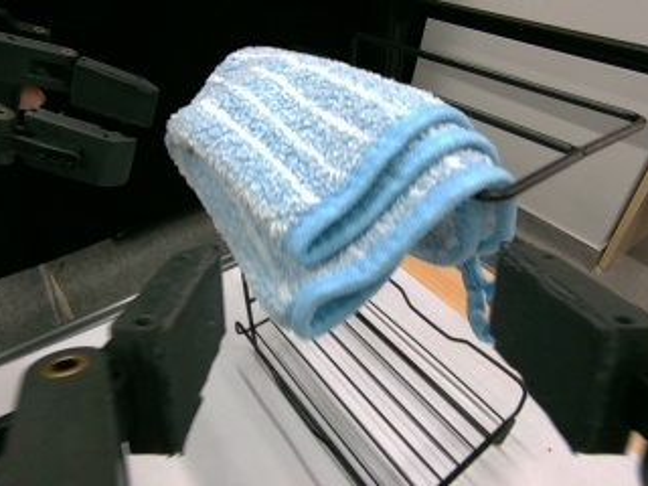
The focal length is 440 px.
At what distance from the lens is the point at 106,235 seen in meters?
1.429

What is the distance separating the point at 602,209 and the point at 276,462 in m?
1.303

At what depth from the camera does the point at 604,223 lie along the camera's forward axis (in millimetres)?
1299

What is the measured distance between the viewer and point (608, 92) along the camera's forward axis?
3.790ft

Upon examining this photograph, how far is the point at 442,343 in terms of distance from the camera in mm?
422

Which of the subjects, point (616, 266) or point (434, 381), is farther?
point (616, 266)

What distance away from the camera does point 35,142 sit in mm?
177

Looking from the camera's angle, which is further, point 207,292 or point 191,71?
point 191,71

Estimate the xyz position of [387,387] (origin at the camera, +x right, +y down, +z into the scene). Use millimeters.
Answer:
(56, 127, 385)

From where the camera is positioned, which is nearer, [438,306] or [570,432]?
[570,432]

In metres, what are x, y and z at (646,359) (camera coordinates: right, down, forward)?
(0.052, 0.019, 0.070)

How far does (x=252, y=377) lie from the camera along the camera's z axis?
0.392 meters

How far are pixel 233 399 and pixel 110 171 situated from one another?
24.7 cm

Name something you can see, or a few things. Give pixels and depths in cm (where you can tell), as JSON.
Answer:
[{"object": "towel", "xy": [337, 193]}, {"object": "rack bar", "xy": [576, 152], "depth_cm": 15.6}]

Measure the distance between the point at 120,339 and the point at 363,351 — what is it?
364 mm

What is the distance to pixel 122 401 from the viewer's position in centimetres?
6.7

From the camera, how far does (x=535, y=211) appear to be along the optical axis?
1461 mm

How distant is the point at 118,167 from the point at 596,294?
0.609ft
